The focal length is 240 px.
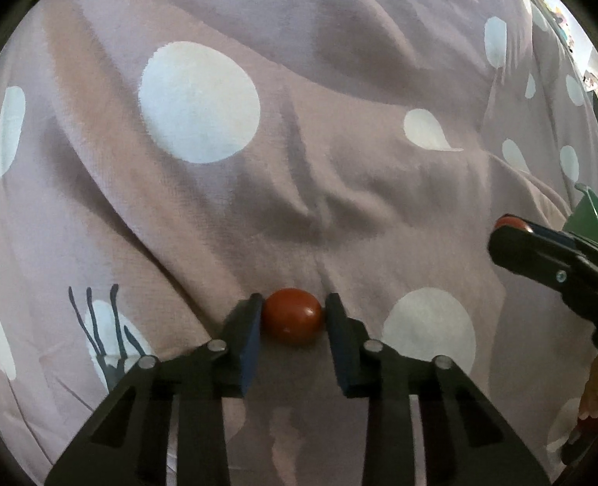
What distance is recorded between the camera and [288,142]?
0.391 ft

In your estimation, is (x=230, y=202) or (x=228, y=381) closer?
(x=228, y=381)

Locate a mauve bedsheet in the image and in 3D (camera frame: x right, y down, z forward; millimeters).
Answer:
(335, 182), at (21, -34, 129)

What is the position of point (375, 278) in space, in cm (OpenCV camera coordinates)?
(4.5, 2.1, 13.3)

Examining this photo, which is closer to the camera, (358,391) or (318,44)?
(358,391)

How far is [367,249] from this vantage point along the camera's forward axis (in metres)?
0.139

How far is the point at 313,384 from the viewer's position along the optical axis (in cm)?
10.4

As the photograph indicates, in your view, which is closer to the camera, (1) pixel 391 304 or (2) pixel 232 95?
(2) pixel 232 95

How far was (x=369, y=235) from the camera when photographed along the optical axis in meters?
0.139

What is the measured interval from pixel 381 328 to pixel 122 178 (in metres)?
0.146

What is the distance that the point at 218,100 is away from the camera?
0.098 meters

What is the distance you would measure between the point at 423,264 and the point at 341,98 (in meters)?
0.127

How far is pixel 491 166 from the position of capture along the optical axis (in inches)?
6.27

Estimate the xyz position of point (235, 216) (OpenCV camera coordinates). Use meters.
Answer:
(-0.031, -0.013, 0.112)

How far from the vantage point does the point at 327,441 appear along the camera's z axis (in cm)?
8.8

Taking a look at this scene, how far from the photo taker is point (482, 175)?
6.17 inches

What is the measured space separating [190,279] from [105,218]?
0.152ft

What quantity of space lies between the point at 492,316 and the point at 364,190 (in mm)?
129
